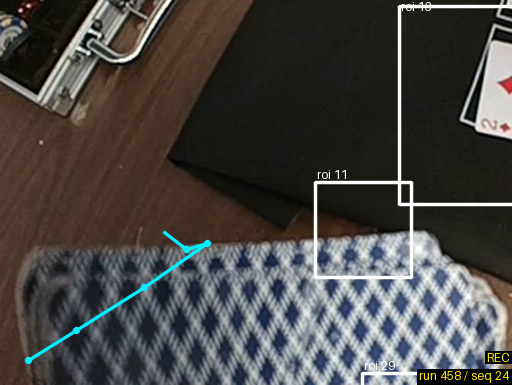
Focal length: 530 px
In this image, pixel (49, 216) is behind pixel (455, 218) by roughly 4.2 inches.
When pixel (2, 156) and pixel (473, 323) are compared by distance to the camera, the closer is pixel (473, 323).
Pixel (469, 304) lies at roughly 2.6 inches from the camera.
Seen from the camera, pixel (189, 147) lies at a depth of 12.3 inches.
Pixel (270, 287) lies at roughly 2.4 inches from the camera.
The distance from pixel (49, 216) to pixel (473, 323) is 13.7 inches.
